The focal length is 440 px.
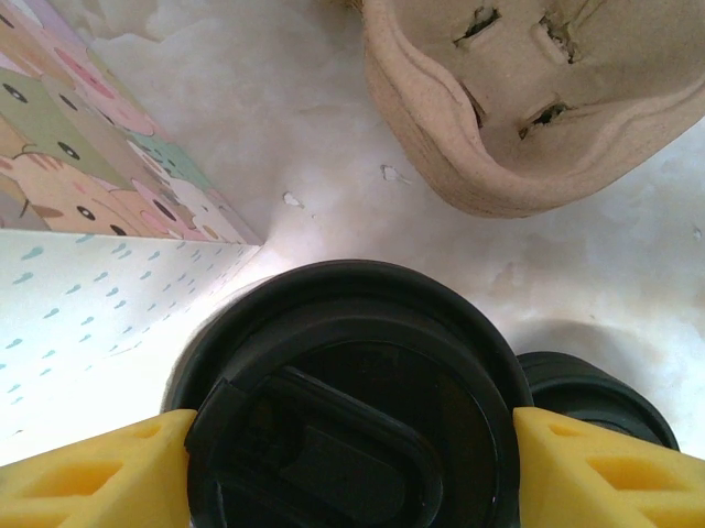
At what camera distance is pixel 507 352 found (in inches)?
3.81

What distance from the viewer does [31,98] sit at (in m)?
0.107

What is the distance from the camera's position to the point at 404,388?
88mm

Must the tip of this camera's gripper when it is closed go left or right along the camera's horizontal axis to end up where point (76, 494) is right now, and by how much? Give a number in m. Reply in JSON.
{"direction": "left", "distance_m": 0.047}

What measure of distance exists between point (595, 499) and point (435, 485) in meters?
0.032

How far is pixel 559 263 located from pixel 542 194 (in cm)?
9.5

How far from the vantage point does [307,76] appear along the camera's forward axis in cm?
21.6

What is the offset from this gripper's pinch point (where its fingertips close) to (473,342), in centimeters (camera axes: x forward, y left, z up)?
(0.6, -2.7, 1.8)

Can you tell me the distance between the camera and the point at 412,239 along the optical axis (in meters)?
0.217

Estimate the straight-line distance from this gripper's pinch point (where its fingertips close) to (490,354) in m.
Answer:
0.035

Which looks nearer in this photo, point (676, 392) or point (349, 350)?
point (349, 350)

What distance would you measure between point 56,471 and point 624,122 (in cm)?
16.6

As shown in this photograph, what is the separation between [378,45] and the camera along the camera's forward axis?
134 millimetres

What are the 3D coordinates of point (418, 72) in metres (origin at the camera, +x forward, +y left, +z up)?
(0.133, -0.020, 0.060)

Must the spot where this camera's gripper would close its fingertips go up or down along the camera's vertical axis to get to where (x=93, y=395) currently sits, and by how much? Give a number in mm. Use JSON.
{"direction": "down", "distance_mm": 32}

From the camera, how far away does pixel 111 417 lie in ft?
0.745

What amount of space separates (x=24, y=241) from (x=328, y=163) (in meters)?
0.161

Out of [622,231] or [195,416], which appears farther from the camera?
[622,231]

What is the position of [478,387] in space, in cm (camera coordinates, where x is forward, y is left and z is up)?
(8.6, -2.5, -2.4)

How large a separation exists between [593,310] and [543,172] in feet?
0.351

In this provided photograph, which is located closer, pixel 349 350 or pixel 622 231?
pixel 349 350

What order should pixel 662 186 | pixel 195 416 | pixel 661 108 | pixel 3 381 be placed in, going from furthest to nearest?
pixel 662 186 > pixel 661 108 > pixel 3 381 > pixel 195 416

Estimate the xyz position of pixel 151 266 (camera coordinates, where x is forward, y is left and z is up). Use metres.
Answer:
(0.121, 0.056, 0.001)

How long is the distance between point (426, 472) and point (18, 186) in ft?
0.298

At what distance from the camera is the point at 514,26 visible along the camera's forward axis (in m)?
0.174

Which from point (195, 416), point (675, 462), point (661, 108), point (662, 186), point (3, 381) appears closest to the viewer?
point (675, 462)

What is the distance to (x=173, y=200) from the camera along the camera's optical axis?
147 millimetres
